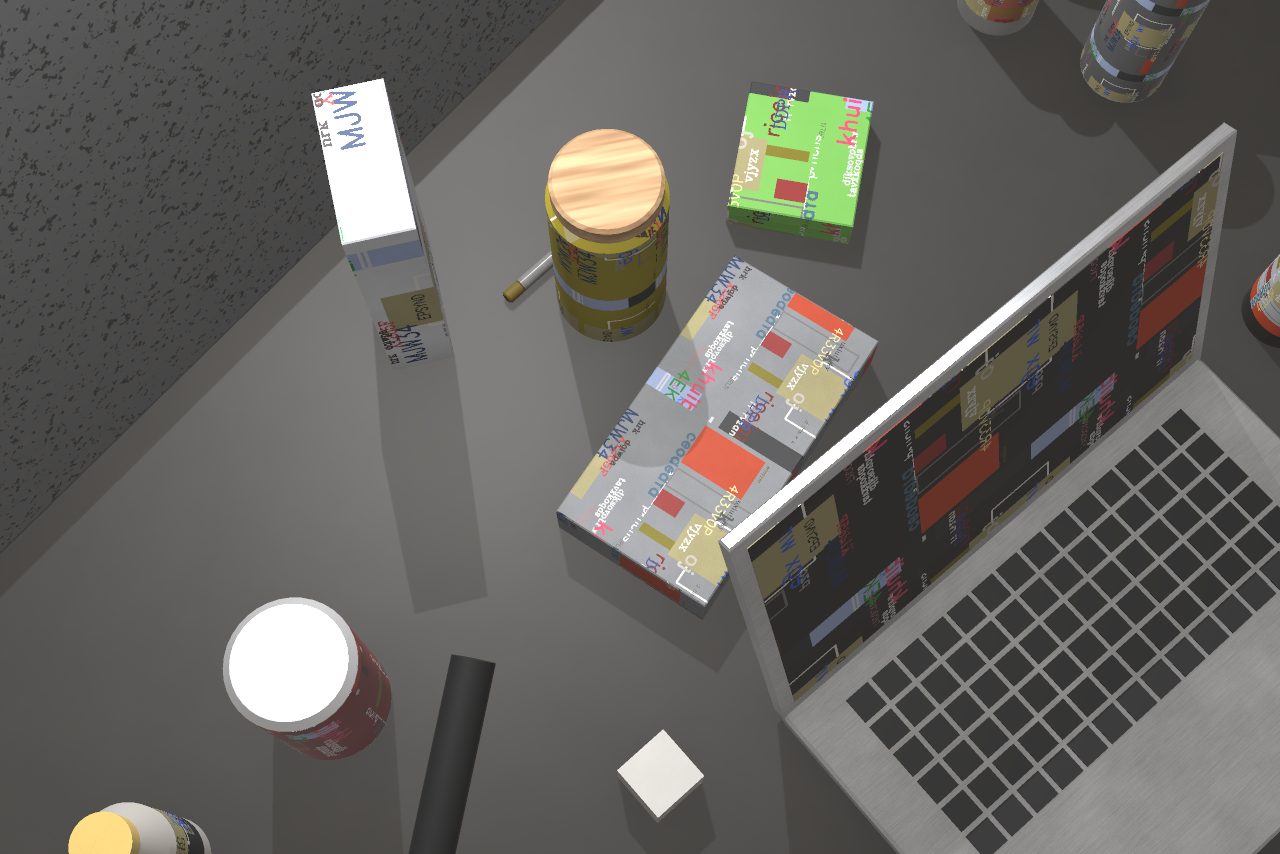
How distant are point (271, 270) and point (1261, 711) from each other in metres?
0.993

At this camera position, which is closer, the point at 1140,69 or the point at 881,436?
the point at 881,436

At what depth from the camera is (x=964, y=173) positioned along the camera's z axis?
1016mm

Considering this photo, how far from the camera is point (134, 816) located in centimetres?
79.9

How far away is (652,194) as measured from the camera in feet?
2.765

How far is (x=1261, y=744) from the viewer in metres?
0.894

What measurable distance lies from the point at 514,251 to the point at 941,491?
313 mm

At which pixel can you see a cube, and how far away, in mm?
(660, 775), 869 mm

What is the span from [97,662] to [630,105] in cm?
46.1

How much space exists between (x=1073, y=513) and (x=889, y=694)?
0.495ft

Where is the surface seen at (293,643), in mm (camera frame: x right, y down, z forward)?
(-169, 106, 801)

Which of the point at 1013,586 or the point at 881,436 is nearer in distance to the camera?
the point at 881,436

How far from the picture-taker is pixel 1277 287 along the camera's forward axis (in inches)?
36.76

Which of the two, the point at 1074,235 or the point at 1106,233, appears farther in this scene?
the point at 1074,235

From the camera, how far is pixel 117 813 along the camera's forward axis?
797mm

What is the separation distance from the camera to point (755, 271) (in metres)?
0.955

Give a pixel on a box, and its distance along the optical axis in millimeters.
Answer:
[799, 162], 990 millimeters

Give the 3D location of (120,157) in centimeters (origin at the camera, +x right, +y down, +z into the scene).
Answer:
(-38.9, -20.2, 123.0)

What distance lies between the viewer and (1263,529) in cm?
93.2
